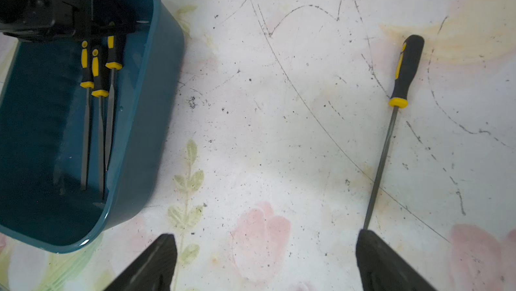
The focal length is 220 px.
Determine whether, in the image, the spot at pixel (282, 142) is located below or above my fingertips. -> Above.
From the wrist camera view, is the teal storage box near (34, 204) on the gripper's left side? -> Yes.
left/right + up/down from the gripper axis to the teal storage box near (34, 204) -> 0.248 m left, then 0.093 m down.
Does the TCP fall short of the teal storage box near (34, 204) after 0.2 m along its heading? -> No.
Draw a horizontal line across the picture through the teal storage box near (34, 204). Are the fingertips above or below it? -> Below.
